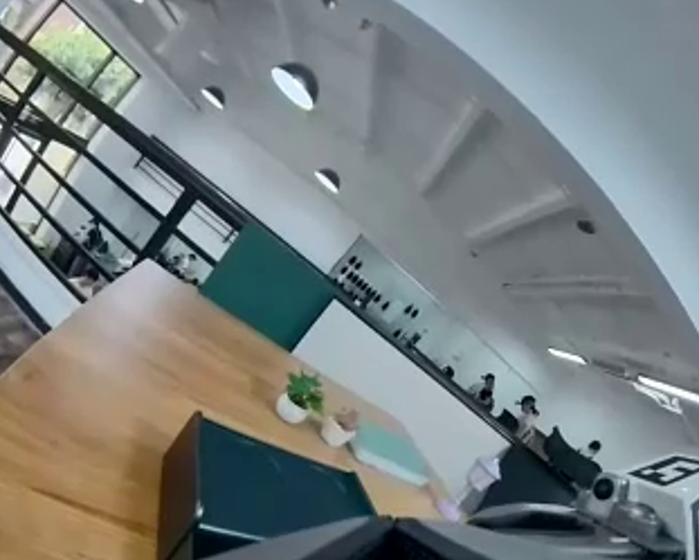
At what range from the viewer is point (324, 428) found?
648 mm

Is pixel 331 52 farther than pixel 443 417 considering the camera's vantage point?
Yes

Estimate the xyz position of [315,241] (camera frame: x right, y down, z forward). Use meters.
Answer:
(-0.630, -0.719, 6.428)

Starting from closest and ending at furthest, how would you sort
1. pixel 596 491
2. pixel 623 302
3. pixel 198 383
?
pixel 596 491, pixel 198 383, pixel 623 302

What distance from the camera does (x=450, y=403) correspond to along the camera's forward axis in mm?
1222

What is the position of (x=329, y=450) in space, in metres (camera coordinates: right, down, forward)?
(-0.046, 0.335, 0.615)

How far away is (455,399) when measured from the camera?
1.224 metres

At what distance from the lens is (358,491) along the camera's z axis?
1.288ft

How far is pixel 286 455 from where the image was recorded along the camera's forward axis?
0.374m

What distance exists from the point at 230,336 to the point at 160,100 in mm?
6752

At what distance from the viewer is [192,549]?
0.192 m

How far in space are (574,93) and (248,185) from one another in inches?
225.87

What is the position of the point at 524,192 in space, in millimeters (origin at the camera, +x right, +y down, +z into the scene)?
(1964, -1064, 3599)

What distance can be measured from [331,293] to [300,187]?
5.457m

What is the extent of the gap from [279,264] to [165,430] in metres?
0.934

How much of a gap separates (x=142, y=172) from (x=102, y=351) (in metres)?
6.662

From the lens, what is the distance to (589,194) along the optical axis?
4.619 ft

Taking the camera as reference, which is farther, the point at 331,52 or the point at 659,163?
the point at 331,52

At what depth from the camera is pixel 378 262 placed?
7002mm

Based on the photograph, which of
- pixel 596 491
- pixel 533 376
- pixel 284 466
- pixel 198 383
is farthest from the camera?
pixel 533 376

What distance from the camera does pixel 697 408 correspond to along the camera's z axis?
2779 mm

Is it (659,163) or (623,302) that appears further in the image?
(623,302)

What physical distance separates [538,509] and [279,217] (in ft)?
21.095
